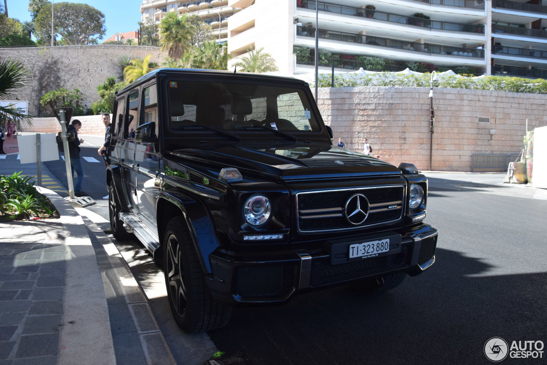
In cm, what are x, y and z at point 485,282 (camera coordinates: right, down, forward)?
(217, 102, 446)

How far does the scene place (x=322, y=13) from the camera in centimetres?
3991

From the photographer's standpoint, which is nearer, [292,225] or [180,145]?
[292,225]

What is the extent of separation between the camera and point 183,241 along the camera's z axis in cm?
299

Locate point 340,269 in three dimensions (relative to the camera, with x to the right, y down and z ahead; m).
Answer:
(0.44, 0.57, 2.87)

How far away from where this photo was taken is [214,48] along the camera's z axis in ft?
148

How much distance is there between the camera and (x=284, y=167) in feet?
9.56

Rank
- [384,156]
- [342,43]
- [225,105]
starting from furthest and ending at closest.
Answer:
[342,43]
[384,156]
[225,105]

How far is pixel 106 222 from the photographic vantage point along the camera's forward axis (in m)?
7.46

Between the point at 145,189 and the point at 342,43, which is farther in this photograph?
the point at 342,43

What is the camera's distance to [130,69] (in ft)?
183

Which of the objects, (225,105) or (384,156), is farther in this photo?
(384,156)

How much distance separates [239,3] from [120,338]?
5479 centimetres

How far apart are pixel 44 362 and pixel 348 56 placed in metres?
42.4

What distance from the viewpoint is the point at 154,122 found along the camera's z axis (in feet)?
13.1

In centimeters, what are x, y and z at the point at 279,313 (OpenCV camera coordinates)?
(5, 111, 369)

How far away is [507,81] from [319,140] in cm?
3028

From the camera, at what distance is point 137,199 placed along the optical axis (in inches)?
189

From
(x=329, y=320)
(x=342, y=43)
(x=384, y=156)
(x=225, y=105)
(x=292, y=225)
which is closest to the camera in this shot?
(x=292, y=225)

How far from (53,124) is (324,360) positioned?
6718cm

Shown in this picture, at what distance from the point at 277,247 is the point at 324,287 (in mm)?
404

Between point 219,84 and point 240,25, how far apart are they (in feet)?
152

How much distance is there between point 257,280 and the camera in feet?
8.57
